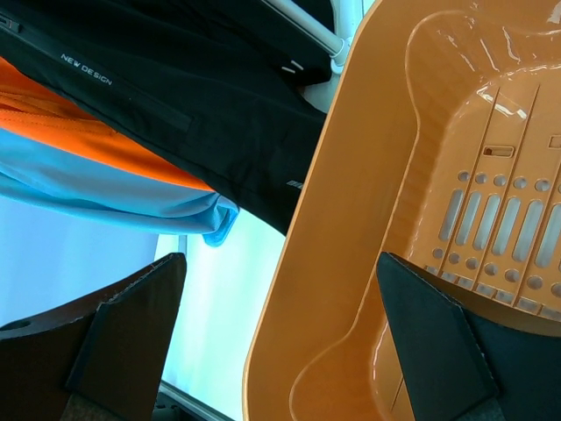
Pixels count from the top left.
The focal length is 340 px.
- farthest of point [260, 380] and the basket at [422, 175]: the basket at [422, 175]
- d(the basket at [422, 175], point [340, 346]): 0.182 meters
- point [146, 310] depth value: 0.109 meters
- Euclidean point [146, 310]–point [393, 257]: 0.091 meters
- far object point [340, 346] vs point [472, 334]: point [340, 346]
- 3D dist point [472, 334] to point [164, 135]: 0.281 meters
